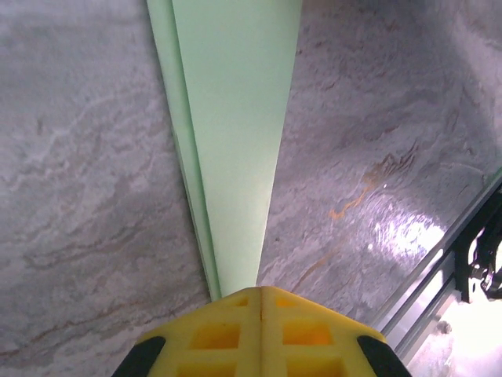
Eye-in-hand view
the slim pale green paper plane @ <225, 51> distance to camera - 0.09 m
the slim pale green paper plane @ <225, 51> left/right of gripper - left
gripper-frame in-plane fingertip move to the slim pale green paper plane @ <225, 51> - 0.01 m left / 0.07 m up
